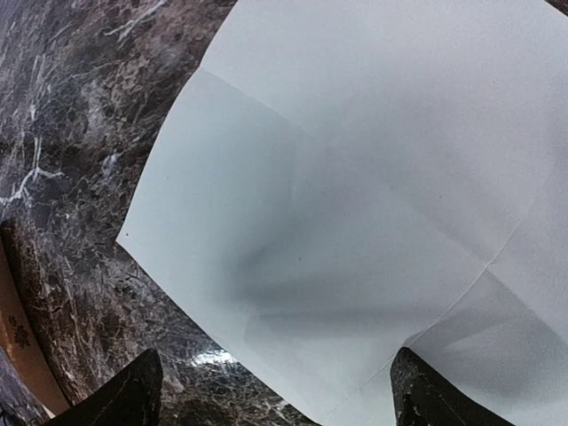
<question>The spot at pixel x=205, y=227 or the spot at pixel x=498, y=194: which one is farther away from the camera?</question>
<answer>the spot at pixel x=205, y=227</answer>
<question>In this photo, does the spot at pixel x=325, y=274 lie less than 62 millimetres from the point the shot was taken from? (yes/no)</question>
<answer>no</answer>
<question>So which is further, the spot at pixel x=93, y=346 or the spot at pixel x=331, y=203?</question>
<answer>the spot at pixel x=93, y=346</answer>
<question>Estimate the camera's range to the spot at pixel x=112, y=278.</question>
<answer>~146 millimetres</answer>
